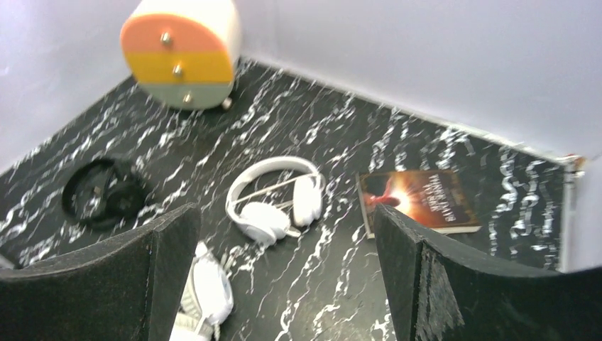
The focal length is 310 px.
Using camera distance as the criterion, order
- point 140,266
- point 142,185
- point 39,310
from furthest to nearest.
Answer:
point 142,185
point 140,266
point 39,310

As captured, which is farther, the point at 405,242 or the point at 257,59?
the point at 257,59

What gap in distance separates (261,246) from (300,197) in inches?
4.76

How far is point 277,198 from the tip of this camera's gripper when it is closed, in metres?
0.488

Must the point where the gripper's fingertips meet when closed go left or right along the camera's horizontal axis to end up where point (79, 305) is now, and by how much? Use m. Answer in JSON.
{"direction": "left", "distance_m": 0.041}

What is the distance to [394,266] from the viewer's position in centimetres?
11.8

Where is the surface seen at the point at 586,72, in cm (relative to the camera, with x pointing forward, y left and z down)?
(55.7, -51.9, -18.4)

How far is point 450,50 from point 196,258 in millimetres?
640

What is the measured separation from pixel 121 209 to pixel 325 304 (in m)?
0.428

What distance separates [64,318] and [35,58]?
903 mm

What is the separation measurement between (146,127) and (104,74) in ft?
0.865

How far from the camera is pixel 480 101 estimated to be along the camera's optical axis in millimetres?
692

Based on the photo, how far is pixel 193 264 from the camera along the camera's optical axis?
1.558ft

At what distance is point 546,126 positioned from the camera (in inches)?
25.97

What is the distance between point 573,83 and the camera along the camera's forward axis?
22.80 inches

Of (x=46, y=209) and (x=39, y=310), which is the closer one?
(x=39, y=310)

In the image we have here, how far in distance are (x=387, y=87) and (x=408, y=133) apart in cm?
13.8

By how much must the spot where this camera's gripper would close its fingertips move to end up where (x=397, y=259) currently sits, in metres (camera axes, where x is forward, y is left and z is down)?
(-0.035, -0.043, 0.014)

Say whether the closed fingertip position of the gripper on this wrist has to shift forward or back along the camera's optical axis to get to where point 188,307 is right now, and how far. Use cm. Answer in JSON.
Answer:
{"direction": "forward", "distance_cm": 28.0}

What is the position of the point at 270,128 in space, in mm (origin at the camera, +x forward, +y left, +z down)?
(745, 74, -108)

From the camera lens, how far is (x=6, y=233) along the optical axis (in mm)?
600

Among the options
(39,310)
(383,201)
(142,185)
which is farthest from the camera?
(142,185)

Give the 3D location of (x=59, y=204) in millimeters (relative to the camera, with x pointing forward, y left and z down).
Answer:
(633, 503, 65)

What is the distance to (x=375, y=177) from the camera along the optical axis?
651mm

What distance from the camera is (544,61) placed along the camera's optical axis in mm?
575

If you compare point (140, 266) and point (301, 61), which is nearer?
point (140, 266)

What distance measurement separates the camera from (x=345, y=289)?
0.529 m
